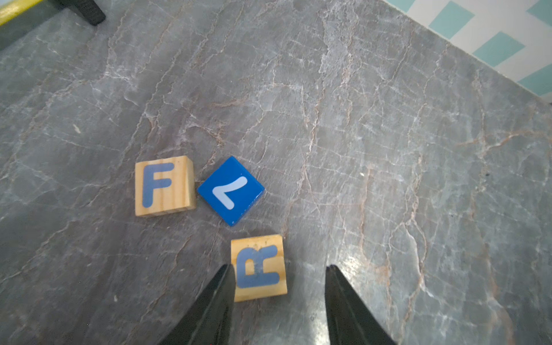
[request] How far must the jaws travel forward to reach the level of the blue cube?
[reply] Around 0.036 metres.
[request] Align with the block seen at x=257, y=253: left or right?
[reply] Left.
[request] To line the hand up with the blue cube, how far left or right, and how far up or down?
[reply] 0.029 metres to the left; 0.024 metres up.
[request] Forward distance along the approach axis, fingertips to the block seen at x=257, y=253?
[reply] Around 0.015 metres.
